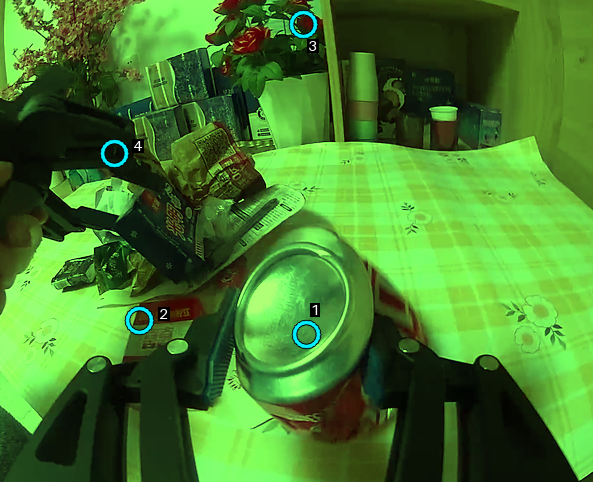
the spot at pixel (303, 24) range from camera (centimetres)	45.2
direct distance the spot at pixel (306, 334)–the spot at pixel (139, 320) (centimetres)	17.0
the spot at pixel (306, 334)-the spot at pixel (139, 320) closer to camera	spot at pixel (306, 334)
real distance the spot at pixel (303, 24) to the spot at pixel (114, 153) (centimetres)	50.4
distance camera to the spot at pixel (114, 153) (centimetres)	16.1
